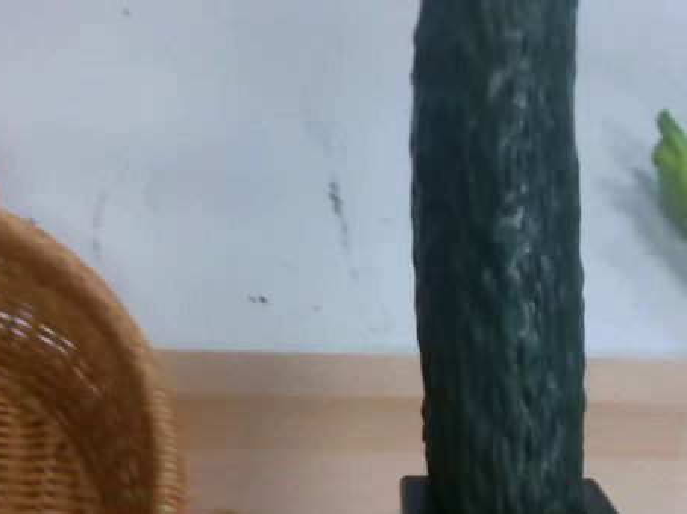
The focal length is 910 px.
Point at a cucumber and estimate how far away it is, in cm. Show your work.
Pixel: (499, 347)
Edges: (417, 324), (583, 321)
Size in pixels = √((583 - 417)² + (324 - 321)²) = 166 px
Physical size ≈ 2.8 cm
Depth = focal length · physical size / size in pixels = 910 · 2.8 / 166 = 15.3 cm
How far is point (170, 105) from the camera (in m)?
0.460
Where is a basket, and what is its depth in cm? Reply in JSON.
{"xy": [31, 502], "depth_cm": 35.9}
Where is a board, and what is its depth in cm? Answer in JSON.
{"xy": [285, 470], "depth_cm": 38.1}
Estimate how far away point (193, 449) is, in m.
0.386
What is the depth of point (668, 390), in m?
0.389
